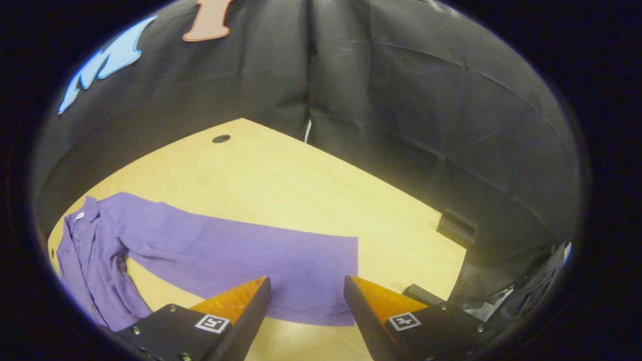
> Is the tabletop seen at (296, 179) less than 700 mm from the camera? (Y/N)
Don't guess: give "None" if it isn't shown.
Y
